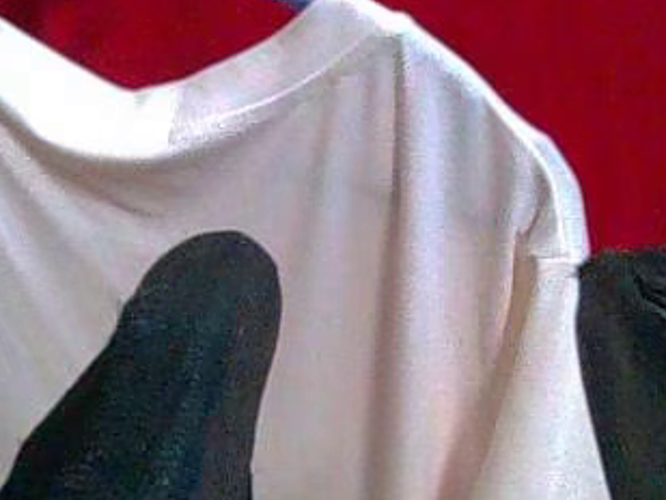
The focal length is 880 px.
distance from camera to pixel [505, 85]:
11.9 inches.
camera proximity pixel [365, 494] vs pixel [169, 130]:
Pixel [169, 130].
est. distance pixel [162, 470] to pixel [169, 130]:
9.3 inches.
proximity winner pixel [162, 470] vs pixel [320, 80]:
Pixel [162, 470].
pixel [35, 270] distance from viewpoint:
13.8 inches.
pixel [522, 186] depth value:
9.9 inches.
